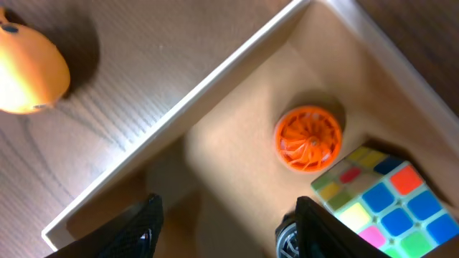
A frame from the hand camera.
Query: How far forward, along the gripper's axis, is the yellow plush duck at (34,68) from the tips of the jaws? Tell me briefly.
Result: It's 9.5 centimetres.
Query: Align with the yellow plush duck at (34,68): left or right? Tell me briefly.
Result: Hmm, left.
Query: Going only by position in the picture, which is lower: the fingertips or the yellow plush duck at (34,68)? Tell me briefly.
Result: The fingertips are lower in the picture.
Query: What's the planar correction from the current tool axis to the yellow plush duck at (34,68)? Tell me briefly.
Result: It's 13.9 centimetres left and 4.2 centimetres up.
